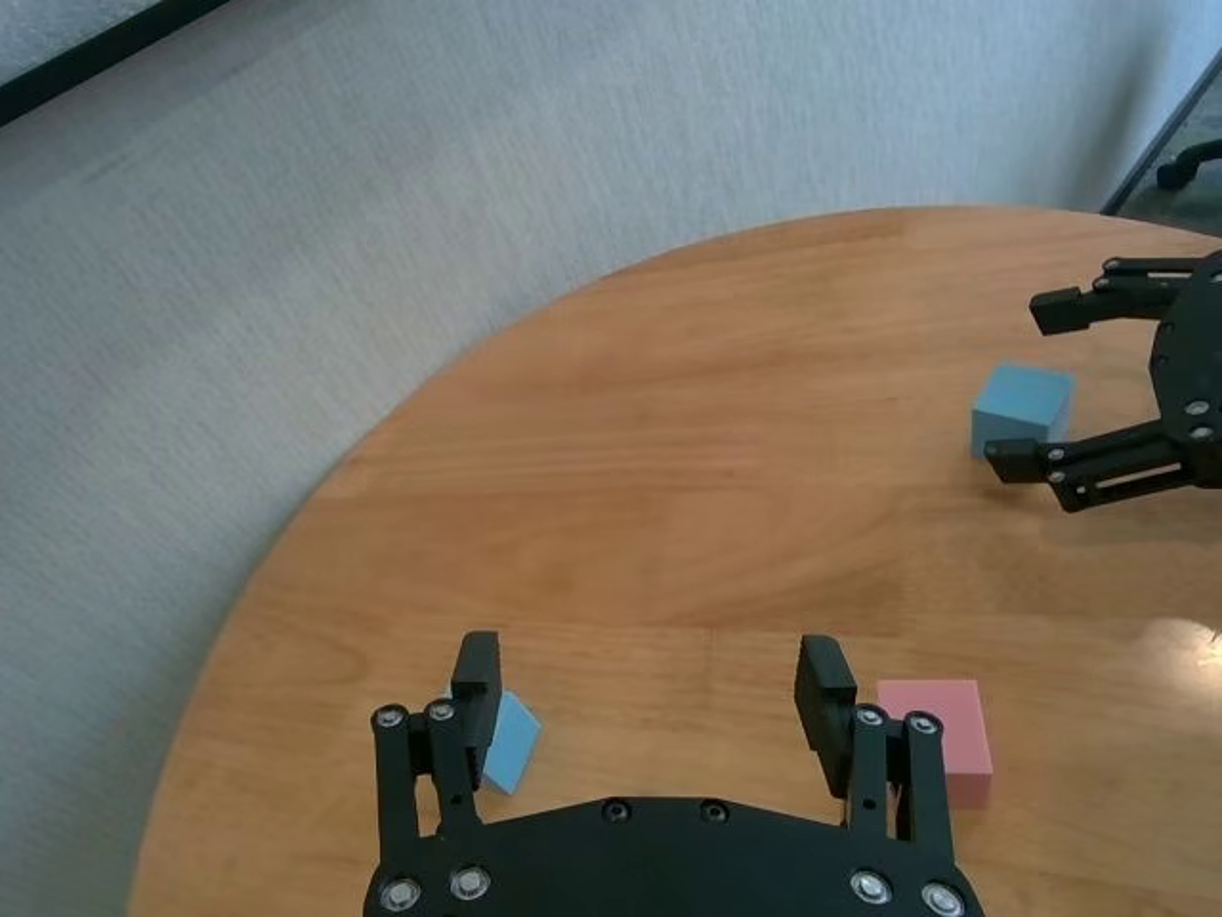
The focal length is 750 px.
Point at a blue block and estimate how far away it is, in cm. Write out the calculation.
Position in the image: (516, 736)
Edges: (501, 789), (522, 706)
Apparent size = sqrt((522 - 501)**2 + (789 - 706)**2) = 86 px
Physical size ~ 3.2 cm
Distance = focal length * physical size / apparent size = 750 * 3.2 / 86 = 27.9 cm
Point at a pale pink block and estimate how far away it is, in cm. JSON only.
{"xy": [951, 702], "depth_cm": 23.5}
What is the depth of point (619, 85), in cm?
54.8
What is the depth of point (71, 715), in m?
0.424
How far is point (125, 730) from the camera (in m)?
0.449
